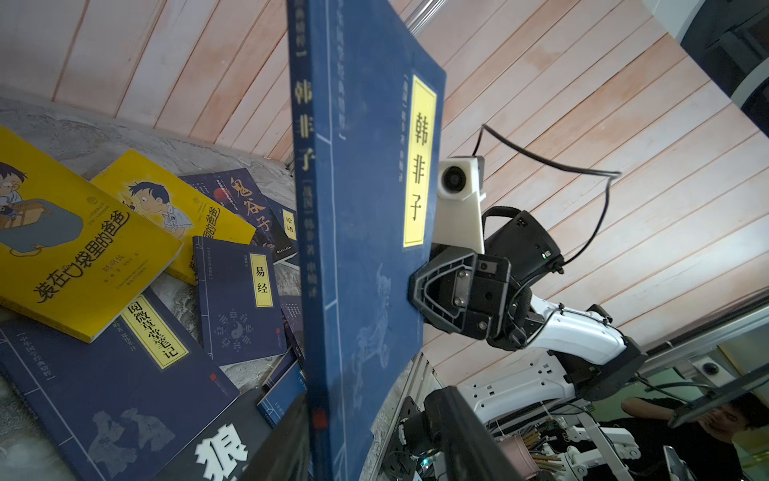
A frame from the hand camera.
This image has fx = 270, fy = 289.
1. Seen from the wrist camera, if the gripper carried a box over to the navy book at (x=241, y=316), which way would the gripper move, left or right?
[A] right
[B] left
[B]
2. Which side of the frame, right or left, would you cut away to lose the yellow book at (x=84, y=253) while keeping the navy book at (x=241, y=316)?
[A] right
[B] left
[B]
